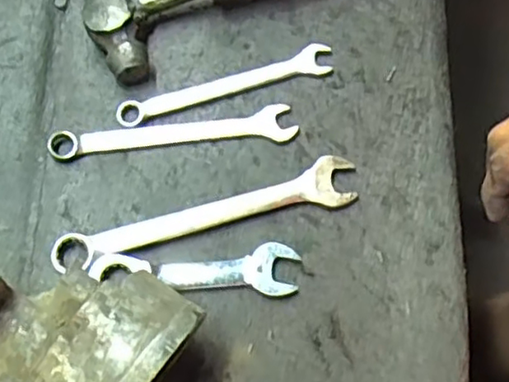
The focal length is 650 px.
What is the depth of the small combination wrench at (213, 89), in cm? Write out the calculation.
Edge pixels: (116, 111), (330, 53)
Actual size parallel to the image plane: about 15.5 cm
Size in pixels = sqrt((330 - 116)^2 + (111 - 53)^2) = 222 px
Distance = focal length * actual size / size in pixels = 650 * 15.5 / 222 = 45.4 cm
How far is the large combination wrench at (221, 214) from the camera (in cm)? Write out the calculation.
Edge pixels: (56, 241), (354, 168)
Actual size parallel to the image plane: about 20.2 cm
Size in pixels = sqrt((354 - 56)^2 + (241 - 168)^2) = 307 px
Distance = focal length * actual size / size in pixels = 650 * 20.2 / 307 = 42.8 cm
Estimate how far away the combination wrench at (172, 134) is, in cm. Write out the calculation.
Edge pixels: (47, 145), (296, 125)
Actual size parallel to the image plane: about 17.1 cm
Size in pixels = sqrt((296 - 47)^2 + (145 - 125)^2) = 250 px
Distance = focal length * actual size / size in pixels = 650 * 17.1 / 250 = 44.5 cm
